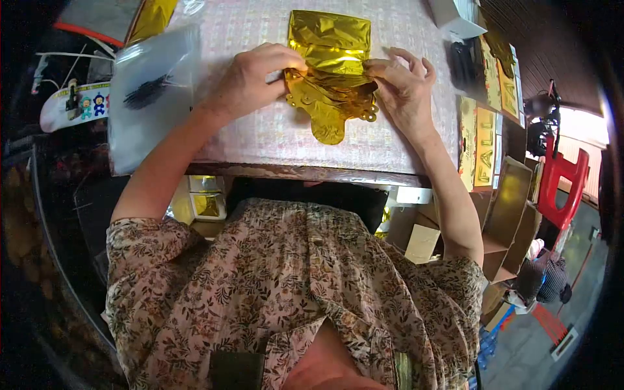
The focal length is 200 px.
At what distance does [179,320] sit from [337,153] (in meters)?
0.302

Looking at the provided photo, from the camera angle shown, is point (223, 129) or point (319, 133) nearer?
point (319, 133)

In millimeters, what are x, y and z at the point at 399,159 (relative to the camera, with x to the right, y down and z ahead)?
(153, -59, 309)

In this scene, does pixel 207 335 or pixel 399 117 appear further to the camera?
pixel 399 117

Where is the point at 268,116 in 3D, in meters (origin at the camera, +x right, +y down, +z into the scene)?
(-0.059, -0.119, 0.285)

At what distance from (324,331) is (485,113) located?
0.496 meters

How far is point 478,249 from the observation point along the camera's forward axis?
24.1 centimetres

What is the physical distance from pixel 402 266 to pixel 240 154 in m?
0.329

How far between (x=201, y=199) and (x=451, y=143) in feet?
3.510

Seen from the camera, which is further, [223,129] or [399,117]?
[223,129]

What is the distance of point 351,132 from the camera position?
29.6 centimetres

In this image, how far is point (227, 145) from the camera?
286mm

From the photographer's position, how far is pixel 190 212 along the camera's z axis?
929 millimetres

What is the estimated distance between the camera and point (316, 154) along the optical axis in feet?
0.981

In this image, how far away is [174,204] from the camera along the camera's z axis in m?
0.771

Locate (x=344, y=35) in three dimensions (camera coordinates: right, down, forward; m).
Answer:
(0.059, -0.258, 0.246)

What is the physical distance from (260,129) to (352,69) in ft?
0.578

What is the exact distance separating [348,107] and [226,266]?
25.8 centimetres

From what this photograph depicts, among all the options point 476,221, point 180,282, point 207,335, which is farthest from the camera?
point 476,221

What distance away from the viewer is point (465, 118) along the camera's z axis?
0.924 feet

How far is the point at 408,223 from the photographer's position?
989 mm

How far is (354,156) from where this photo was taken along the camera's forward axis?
30.4 cm

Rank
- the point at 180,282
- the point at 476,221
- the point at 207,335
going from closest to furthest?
the point at 207,335
the point at 180,282
the point at 476,221
